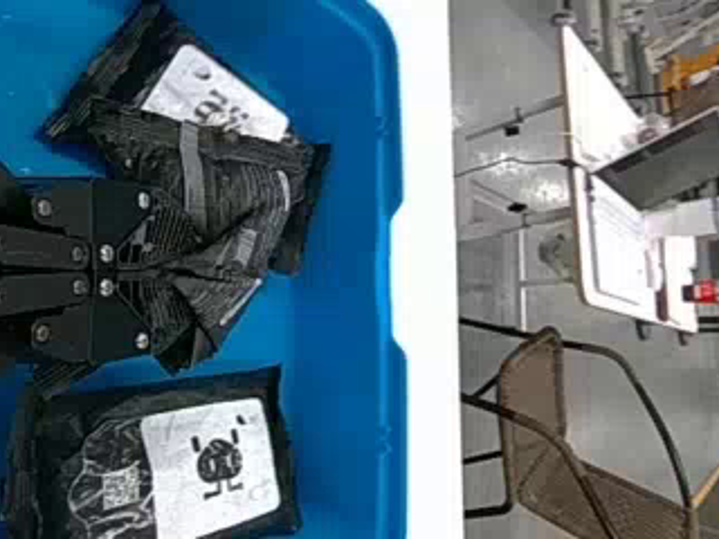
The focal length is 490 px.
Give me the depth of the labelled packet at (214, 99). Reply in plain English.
The labelled packet at (214, 99) sits about 244 mm away.
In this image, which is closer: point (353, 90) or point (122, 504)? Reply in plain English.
The closer one is point (122, 504).
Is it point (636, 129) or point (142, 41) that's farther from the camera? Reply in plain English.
point (636, 129)
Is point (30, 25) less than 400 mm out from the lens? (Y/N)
Y
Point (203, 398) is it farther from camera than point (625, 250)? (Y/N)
N
